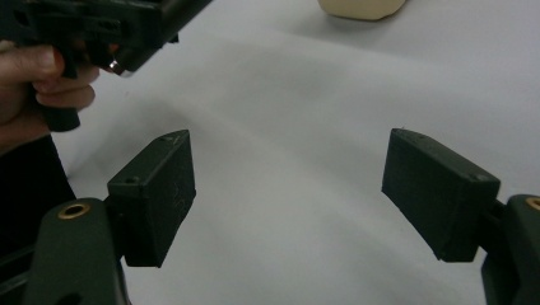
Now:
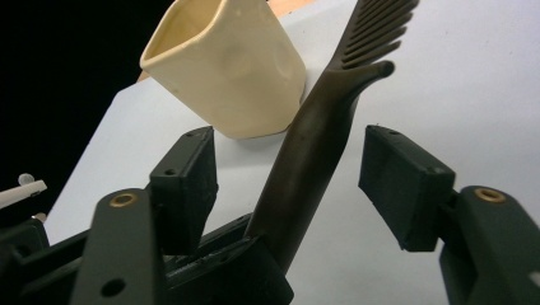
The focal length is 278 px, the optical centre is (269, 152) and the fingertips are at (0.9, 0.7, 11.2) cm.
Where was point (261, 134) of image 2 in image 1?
[355, 16]
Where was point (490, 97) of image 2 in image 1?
out of view
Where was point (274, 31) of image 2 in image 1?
out of view
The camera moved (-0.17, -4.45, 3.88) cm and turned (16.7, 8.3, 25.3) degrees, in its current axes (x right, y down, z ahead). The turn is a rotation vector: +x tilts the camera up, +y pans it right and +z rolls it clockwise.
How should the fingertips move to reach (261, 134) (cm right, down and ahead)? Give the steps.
In image 1: (355, 16)
Lens distortion: small
With the camera's turn undone = (355, 16) rotated by (-16.7, -8.3, -25.3) degrees = (266, 94)
Parallax in y = 94 − 134 = -40 px
Pixels from centre = 94 − 152 = -58 px
Depth = (focal length × move down − pixels from centre × move ahead) / parallax = (278 × (-4.45) − (-58) × 3.88) / (-40) = (-1237.1 − (-225.04)) / (-40) = -1012.06 / (-40) = 25.3 cm
Right of the camera = (x − centre x) × depth / focal length = (261 − 269) × 25.3 / 278 = -0.7 cm
Down from the camera = (y − centre y) × depth / focal length = (134 − 152) × 25.3 / 278 = -1.6 cm
Offset = (right, down, depth) − fingertips = (-0.7, -1.6, 25.3) − (0.9, 0.7, 11.2) = (-1.6, -2.3, 14.1) cm
Between the fingers? no
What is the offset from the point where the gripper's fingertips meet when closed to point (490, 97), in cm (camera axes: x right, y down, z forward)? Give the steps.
In image 1: out of view, so can't triangulate
Depth ≈ 16.6 cm
Right of the camera ≈ 13.4 cm
Down from the camera ≈ -3.3 cm
Offset = (right, down, depth) − fingertips = (13.4, -3.3, 16.6) − (0.9, 0.7, 11.2) = (12.5, -4.0, 5.4) cm
Between the fingers? no
